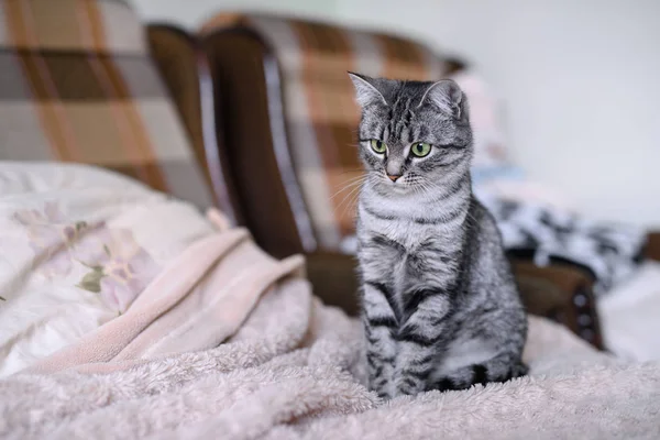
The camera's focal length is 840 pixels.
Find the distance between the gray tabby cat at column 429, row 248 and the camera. 93.1 centimetres.
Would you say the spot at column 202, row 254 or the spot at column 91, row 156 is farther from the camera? The spot at column 91, row 156.
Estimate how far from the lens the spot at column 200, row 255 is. 99.8 centimetres.
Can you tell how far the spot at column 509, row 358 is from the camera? 95.5 centimetres.
